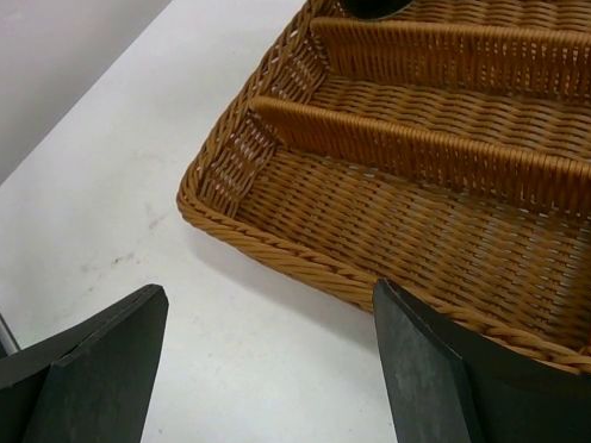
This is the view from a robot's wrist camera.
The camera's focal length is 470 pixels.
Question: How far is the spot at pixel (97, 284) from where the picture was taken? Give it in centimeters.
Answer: 41.4

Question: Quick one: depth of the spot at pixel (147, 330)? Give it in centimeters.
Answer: 12.7

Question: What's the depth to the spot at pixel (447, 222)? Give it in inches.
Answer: 11.8

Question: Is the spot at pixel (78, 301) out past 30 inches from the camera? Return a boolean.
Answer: false

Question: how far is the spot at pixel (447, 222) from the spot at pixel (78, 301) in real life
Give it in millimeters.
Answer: 320

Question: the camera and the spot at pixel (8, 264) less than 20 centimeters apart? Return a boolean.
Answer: false

